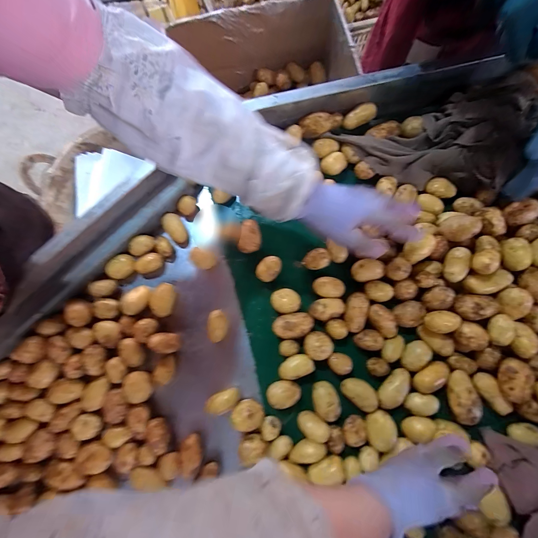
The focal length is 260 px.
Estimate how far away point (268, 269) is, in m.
0.447
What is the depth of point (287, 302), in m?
0.428
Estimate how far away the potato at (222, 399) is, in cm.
41.9
